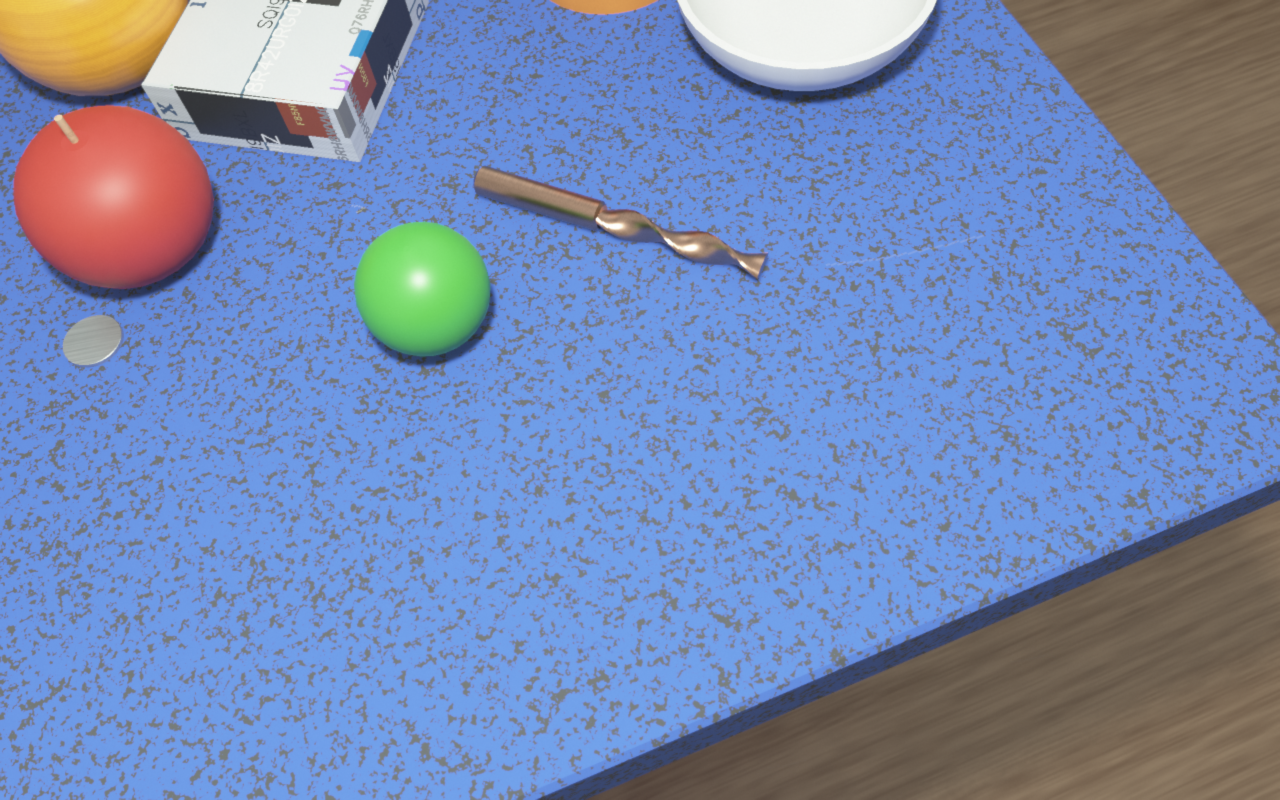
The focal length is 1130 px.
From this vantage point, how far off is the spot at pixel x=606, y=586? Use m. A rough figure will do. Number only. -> 0.33
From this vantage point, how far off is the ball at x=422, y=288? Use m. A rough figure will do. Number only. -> 0.34
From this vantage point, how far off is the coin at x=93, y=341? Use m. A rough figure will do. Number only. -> 0.38
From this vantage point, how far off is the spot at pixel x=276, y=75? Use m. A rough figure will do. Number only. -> 0.40
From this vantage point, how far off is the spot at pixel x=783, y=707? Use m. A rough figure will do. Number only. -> 0.33
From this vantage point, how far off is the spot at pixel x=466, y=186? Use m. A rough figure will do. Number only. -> 0.41
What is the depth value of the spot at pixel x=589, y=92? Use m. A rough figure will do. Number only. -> 0.43
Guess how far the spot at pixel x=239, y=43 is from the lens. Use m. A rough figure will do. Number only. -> 0.41
